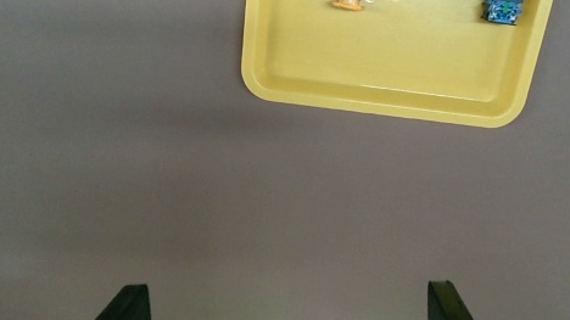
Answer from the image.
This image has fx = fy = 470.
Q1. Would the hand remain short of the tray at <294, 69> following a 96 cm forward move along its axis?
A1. no

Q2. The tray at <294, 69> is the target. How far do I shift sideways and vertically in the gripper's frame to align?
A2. 1.7 cm to the left; 7.2 cm up

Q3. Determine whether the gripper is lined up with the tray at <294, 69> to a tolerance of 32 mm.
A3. no

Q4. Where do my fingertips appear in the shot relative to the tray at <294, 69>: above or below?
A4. below

